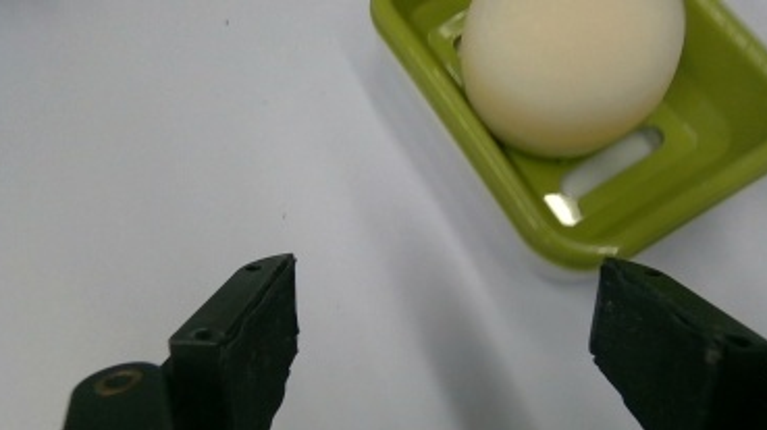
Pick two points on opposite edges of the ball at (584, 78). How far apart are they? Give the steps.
Actual size ≈ 6.2 cm
Opposite edges: (462, 78), (672, 78)
Size in the image = 672 − 462 = 210 px
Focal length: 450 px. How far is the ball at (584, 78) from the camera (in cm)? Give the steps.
Distance = focal length × actual size / size in the image = 450 × 6.2 / 210 = 13.3 cm
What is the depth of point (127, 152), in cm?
18.9
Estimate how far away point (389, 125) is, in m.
0.178
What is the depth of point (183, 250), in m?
0.177
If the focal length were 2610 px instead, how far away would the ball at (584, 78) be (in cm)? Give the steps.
Distance = focal length × actual size / size in the image = 2610 × 6.2 / 210 = 77.1 cm
